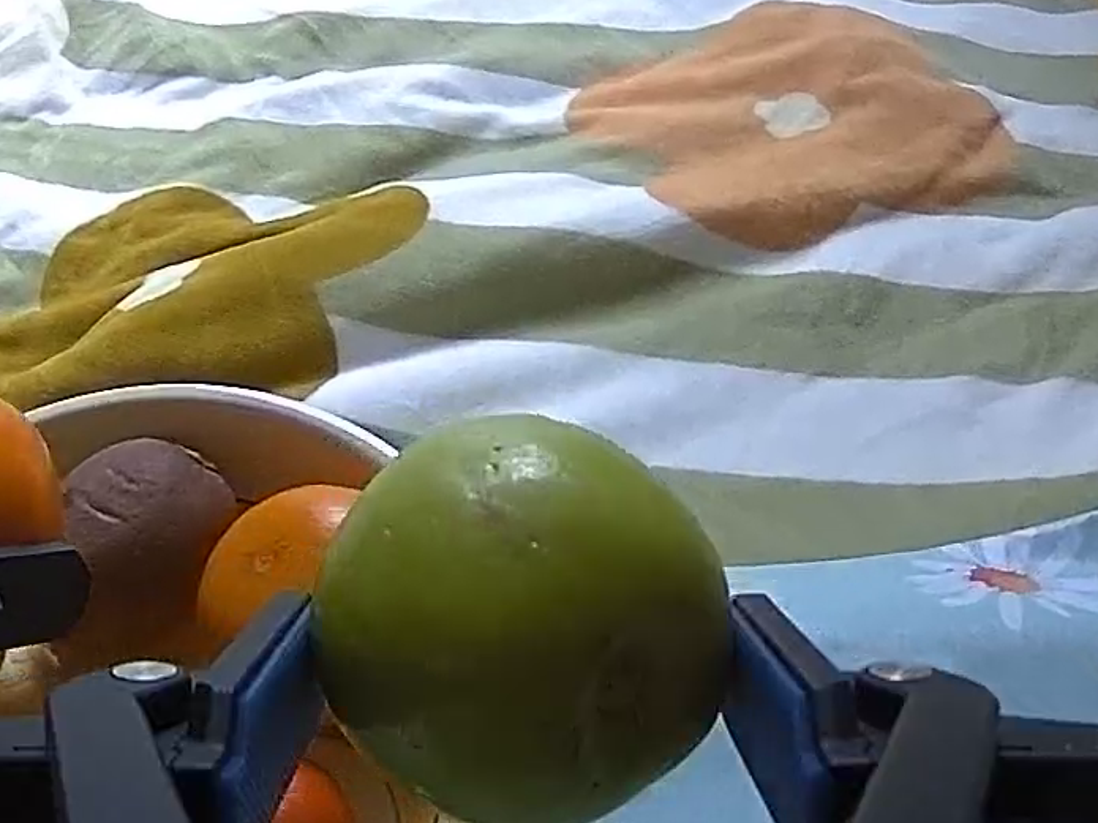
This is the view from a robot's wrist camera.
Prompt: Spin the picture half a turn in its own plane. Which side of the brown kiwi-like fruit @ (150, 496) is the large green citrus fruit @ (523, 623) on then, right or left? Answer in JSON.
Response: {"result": "left"}

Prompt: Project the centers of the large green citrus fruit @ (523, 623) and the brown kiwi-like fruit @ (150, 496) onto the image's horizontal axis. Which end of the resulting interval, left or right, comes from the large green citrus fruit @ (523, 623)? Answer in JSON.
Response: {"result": "right"}

